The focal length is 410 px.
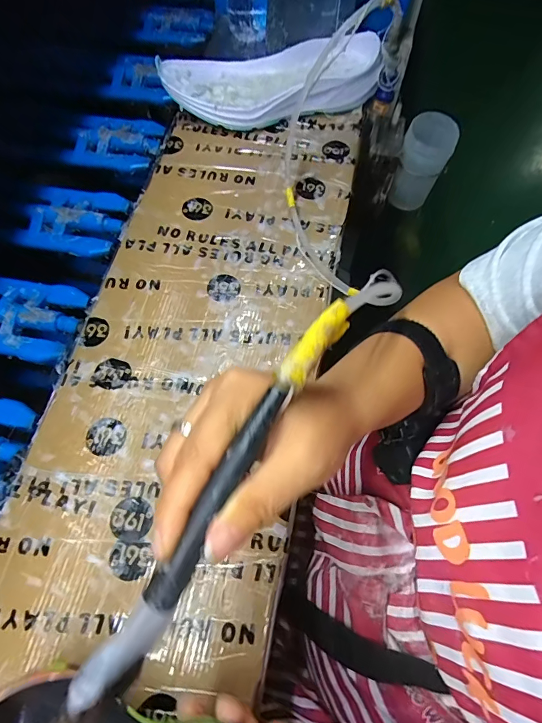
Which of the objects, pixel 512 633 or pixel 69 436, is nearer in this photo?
pixel 512 633

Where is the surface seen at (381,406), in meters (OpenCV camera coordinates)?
(0.063, 0.025, 0.230)

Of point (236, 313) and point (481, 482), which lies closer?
point (481, 482)

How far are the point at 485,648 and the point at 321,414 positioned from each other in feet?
0.42

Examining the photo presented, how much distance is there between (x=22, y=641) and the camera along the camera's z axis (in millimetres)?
298

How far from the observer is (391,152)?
620 millimetres

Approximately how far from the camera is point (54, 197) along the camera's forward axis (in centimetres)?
53.9

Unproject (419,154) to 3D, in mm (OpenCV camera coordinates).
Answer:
(221, -307, 614)

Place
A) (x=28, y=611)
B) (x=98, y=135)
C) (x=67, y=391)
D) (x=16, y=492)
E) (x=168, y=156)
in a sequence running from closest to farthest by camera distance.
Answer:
(x=28, y=611), (x=16, y=492), (x=67, y=391), (x=168, y=156), (x=98, y=135)

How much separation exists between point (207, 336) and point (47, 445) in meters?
0.17

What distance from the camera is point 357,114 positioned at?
0.54m

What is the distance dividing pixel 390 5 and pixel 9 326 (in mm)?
527

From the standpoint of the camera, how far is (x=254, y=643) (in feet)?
0.97

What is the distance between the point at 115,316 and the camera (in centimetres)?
41.2

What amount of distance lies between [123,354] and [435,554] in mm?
313

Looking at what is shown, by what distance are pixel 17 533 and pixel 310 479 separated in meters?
0.28

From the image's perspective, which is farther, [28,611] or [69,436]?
[69,436]

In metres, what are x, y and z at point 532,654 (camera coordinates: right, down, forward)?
(0.105, 0.117, 0.159)

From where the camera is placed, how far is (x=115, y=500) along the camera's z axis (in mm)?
339

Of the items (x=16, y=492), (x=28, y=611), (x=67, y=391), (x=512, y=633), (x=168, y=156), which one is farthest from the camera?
(x=168, y=156)

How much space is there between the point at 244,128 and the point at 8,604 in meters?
0.54

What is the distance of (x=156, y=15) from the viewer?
2.278 feet

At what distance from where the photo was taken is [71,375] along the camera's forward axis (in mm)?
386
